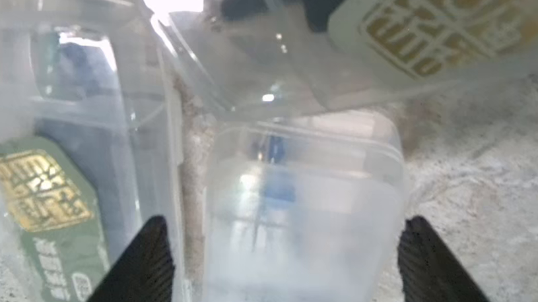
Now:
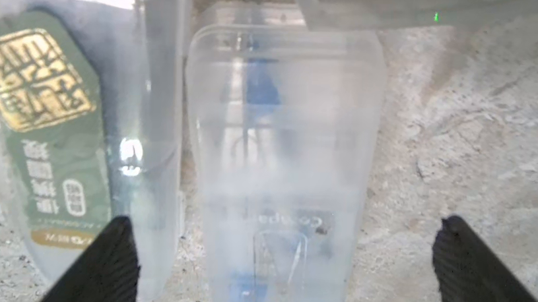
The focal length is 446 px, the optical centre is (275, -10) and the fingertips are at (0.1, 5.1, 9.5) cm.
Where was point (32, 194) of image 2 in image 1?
[45, 283]
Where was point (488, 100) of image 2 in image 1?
[468, 164]
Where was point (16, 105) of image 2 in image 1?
[25, 210]
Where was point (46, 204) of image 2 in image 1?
[59, 292]
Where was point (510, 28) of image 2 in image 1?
[468, 89]
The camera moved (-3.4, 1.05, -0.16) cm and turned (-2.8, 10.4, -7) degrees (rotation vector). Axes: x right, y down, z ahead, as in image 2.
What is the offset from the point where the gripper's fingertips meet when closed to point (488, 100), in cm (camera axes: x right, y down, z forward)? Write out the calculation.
Match in image 1: (468, 164)
Lens distortion: small
With the camera's turn undone = (468, 164) rotated by (2.8, -10.4, 7) degrees = (356, 147)
Parallax in x = 356 - 488 = -132 px
Pixels from centre = 356 - 275 = 81 px
Depth = (focal length * move right - pixels from centre * move ahead) / parallax = (446 * (-3.4) - 81 * (-0.16)) / (-132) = (-1516.4 - (-12.96)) / (-132) = -1503.44 / (-132) = 11.4 cm
Right of the camera: about 5.4 cm
Down from the camera: about 2.6 cm
Offset = (right, down, depth) - fingertips = (5.4, 2.6, 11.4) - (0.1, 5.1, 9.5) = (5.3, -2.5, 1.9) cm
Would the fingertips close on that exact spot? no
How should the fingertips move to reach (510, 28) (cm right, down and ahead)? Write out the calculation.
Match in image 1: (468, 89)
Lens distortion: small
With the camera's turn undone = (468, 89) rotated by (2.8, -10.4, 7) degrees = (366, 78)
Parallax in x = 366 - 510 = -144 px
Pixels from centre = 366 - 275 = 91 px
Depth = (focal length * move right - pixels from centre * move ahead) / parallax = (446 * (-3.4) - 91 * (-0.16)) / (-144) = (-1516.4 - (-14.56)) / (-144) = -1501.84 / (-144) = 10.4 cm
Right of the camera = (x - centre x) * depth / focal length = (510 - 275) * 10.4 / 446 = 5.5 cm
Down from the camera = (y - centre y) * depth / focal length = (28 - (-10)) * 10.4 / 446 = 0.9 cm
Offset = (right, down, depth) - fingertips = (5.5, 0.9, 10.4) - (0.1, 5.1, 9.5) = (5.4, -4.2, 0.9) cm
Would the fingertips close on that exact spot? no
